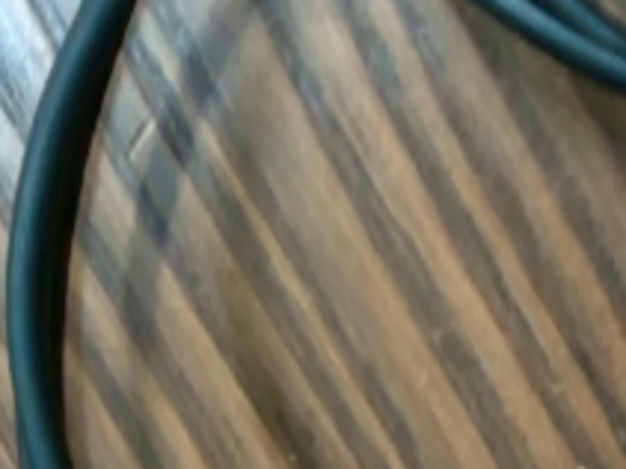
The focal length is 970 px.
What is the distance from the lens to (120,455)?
0.363ft

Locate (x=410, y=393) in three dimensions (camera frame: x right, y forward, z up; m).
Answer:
(0.010, 0.101, -0.017)

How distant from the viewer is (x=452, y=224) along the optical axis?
0.10m

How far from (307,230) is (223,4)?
0.03 meters

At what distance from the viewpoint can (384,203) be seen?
3.96 inches

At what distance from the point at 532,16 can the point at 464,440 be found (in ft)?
0.14

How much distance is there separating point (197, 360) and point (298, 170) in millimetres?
24

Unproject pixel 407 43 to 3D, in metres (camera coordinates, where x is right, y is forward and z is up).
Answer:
(0.009, 0.099, 0.019)

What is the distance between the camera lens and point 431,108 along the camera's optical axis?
0.10m

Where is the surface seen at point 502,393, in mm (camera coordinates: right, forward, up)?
(19, 99, -16)

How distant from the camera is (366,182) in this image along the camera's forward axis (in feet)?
0.33

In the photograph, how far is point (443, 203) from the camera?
0.10 m

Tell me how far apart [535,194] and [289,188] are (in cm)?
2.5

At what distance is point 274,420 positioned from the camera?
4.15 inches

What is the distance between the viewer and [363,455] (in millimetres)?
103

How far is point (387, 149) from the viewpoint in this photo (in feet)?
0.33

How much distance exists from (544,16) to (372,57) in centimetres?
1.7

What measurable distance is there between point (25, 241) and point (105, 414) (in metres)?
0.02
